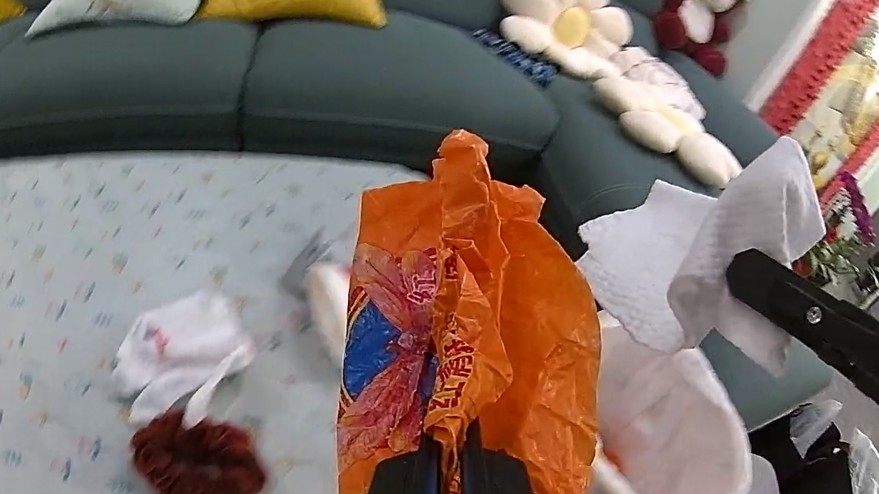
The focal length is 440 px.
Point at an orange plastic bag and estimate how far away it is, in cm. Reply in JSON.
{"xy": [470, 308], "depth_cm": 13.1}
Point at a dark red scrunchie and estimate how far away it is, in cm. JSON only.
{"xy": [207, 469], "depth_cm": 23.3}
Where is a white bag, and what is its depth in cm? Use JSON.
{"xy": [673, 431], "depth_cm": 48.6}
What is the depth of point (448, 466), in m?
0.108
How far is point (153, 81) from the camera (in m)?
0.601
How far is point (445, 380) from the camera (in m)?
0.117
